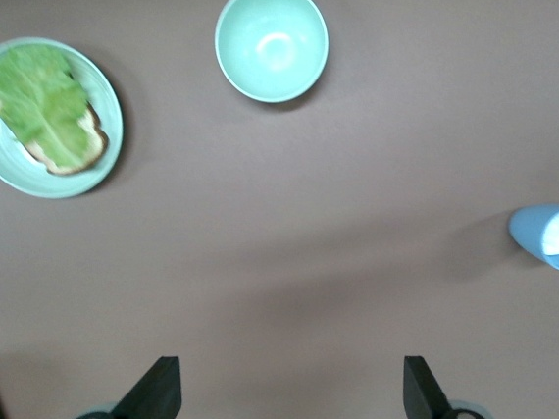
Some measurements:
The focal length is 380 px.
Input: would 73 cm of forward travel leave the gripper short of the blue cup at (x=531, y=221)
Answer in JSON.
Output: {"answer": false}
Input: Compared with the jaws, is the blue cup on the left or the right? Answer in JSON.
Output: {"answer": "right"}
